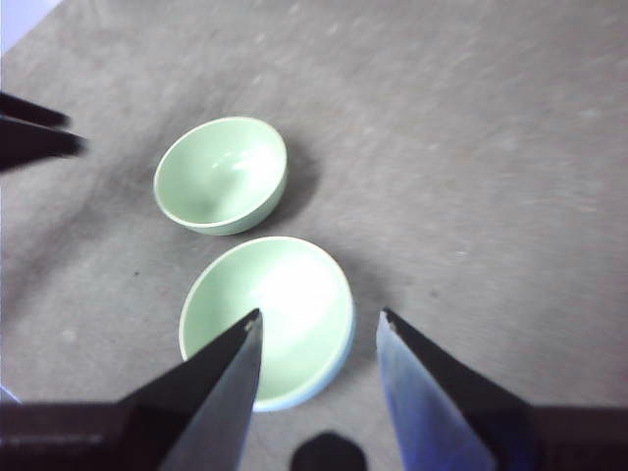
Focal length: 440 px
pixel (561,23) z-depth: 52.9 centimetres.
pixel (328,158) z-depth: 49.5 centimetres.
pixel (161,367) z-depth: 40.8 centimetres.
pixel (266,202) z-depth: 41.6 centimetres.
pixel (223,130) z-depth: 47.7 centimetres.
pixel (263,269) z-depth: 40.6 centimetres.
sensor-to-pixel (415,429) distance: 7.7 centimetres.
